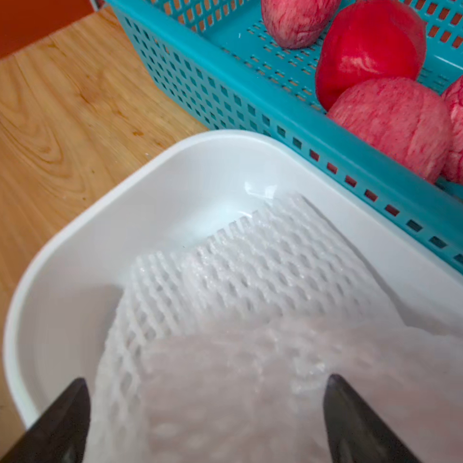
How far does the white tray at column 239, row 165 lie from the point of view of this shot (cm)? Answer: 19.5 cm
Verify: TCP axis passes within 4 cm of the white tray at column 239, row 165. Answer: yes
